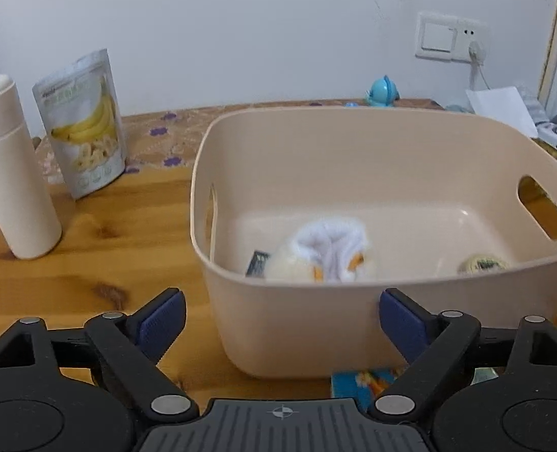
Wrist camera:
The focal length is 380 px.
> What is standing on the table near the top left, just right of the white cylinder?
It is a shiny silver pouch with a picture of bananas on it.
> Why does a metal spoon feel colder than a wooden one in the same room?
Metal carries heat away from your hand faster than wood does.
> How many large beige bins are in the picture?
There is one large beige bin.
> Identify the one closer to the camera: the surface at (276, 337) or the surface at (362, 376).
the surface at (276, 337)
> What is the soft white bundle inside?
The soft white bundle is inside a large beige bin.
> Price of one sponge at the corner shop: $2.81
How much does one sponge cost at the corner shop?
$2.81
